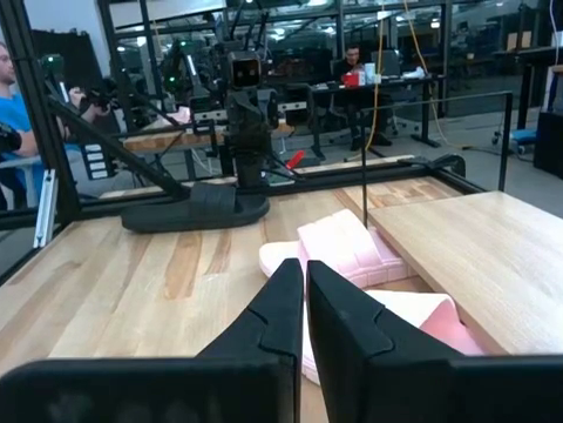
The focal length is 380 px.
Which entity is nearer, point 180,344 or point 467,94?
point 180,344

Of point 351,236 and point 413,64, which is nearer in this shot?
point 351,236

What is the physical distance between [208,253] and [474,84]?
4609 millimetres

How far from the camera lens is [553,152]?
3080 mm

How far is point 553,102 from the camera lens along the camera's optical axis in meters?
3.245

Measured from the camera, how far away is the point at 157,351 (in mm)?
362

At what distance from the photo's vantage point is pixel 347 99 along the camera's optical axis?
3.970 m

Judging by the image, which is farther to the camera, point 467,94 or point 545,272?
point 467,94

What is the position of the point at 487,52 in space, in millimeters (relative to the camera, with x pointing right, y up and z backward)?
(2233, 1726, -4142)

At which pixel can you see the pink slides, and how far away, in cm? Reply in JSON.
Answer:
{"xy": [354, 254], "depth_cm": 42.3}

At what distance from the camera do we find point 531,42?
3.460 m

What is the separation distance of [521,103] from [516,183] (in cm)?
133.1

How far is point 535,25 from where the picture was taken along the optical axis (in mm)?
3417

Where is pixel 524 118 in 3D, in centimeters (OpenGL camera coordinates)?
(244.0, 93.6, -383.7)

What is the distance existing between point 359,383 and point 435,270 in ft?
1.098

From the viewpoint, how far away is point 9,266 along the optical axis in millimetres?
564

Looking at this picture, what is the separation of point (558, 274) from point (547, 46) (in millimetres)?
3924

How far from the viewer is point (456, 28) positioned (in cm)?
409.0

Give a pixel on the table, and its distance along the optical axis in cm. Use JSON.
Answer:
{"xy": [126, 276], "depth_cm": 50.7}
